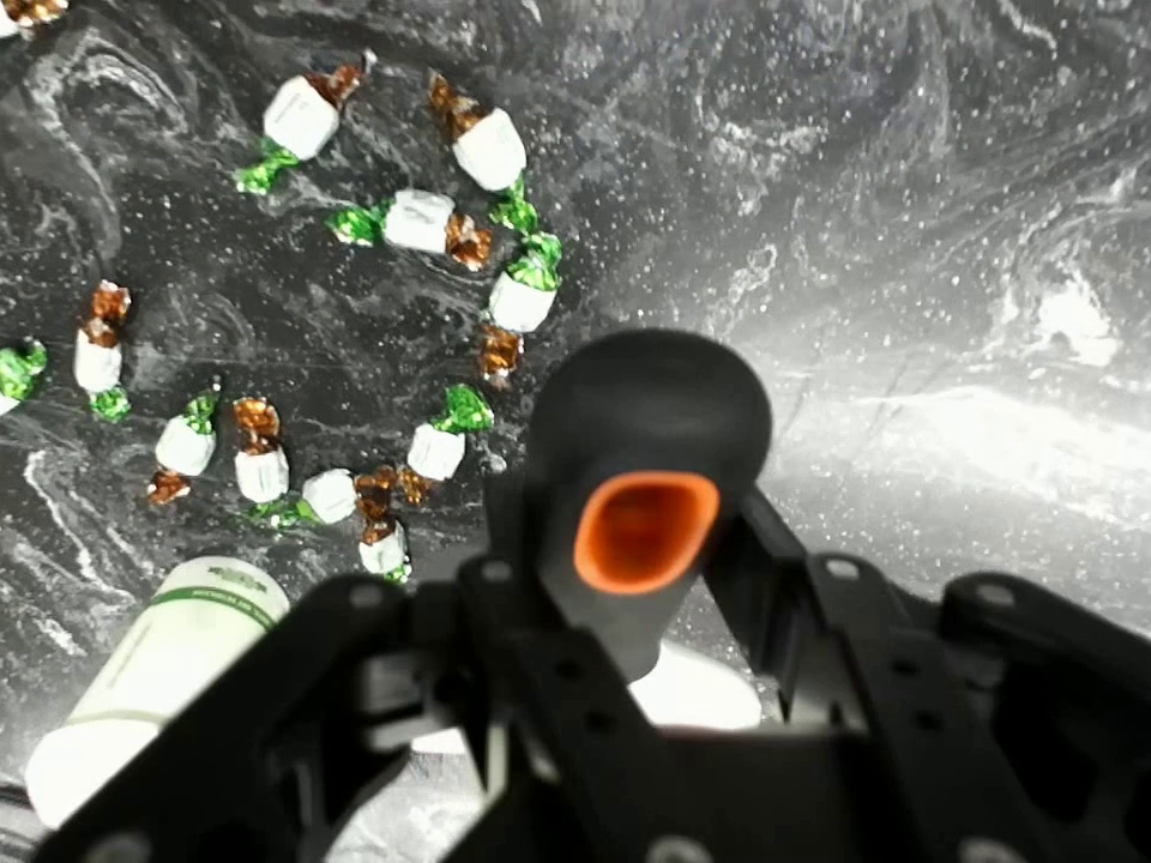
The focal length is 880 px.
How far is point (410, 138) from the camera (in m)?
0.302
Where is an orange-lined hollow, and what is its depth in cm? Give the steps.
Pixel: (645, 532)
Edges: (577, 533), (709, 533)
Size in the image = 709 − 577 = 132 px
True size ≈ 2.2 cm
Depth = focal length × true size / size in the image = 880 × 2.2 / 132 = 14.7 cm
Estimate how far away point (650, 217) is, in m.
0.312
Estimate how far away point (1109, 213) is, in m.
0.303
